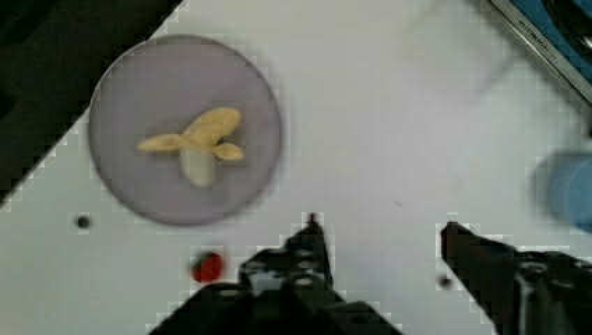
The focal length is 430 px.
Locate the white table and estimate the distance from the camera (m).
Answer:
[391, 126], 0.555 m

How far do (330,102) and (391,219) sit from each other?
170mm

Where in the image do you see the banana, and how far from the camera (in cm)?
(198,143), 52.6 cm

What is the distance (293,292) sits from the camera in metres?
0.104

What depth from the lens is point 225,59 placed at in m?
0.540

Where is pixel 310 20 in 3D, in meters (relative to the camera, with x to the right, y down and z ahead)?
(0.011, -0.184, 0.555)

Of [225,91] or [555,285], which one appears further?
[225,91]

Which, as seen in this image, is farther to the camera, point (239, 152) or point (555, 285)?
point (239, 152)

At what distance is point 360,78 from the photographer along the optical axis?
55.4 cm

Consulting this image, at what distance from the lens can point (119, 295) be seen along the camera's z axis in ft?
1.798

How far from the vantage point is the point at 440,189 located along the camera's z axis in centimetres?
55.3

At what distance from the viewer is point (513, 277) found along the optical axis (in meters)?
0.130

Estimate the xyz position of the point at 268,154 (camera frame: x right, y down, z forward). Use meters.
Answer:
(-0.042, -0.011, 0.545)

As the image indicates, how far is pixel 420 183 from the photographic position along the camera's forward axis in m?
0.553

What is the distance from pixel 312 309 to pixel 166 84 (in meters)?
0.490

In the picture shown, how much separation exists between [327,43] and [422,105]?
0.146 m

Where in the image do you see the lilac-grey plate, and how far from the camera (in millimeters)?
[138,90], 531 millimeters

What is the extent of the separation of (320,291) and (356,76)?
0.476 metres

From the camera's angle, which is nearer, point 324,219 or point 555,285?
point 555,285

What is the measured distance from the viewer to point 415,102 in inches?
21.86
